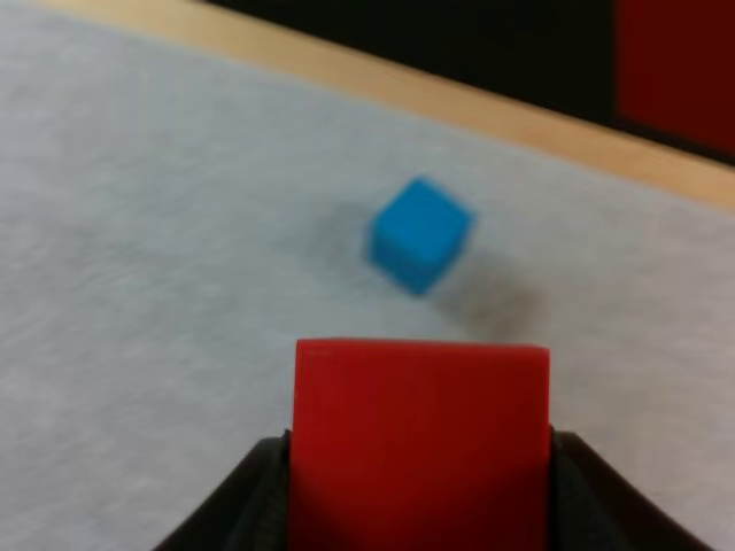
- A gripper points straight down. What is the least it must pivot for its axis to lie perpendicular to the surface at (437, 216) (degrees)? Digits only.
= 1
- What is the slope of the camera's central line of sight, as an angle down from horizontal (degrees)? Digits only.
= 65
